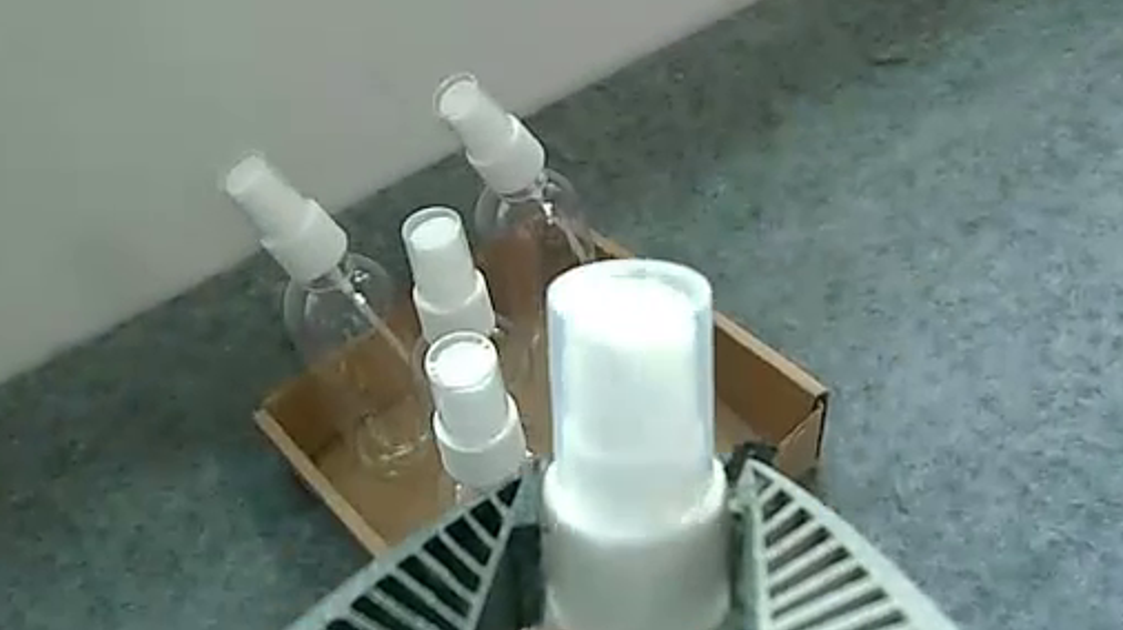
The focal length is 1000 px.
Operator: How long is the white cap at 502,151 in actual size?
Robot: That's around 4.5 cm.
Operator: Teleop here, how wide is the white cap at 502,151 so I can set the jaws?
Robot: 1.8 cm, roughly.
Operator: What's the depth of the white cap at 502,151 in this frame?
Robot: About 33.4 cm from the camera.
